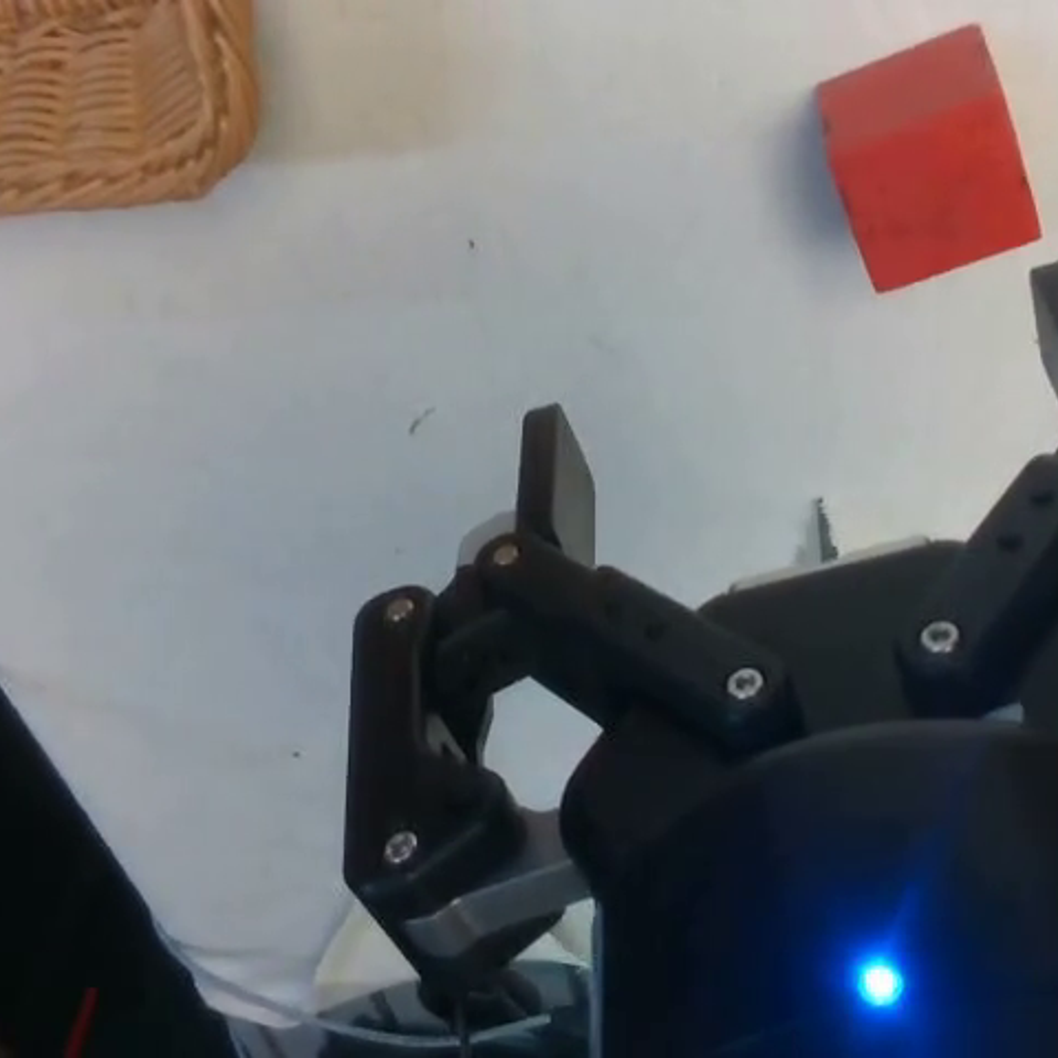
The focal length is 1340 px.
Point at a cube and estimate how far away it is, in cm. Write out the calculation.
Position in the image: (926, 157)
Endpoints: (890, 56), (963, 266)
Span in the image = √((963 - 890)² + (266 - 56)²) = 222 px
Physical span ≈ 6.7 cm
Distance from the camera = focal length · physical span / span in the image = 1340 · 6.7 / 222 = 40.4 cm
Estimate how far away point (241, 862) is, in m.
0.708
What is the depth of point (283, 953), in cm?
76.4
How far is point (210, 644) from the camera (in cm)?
59.7
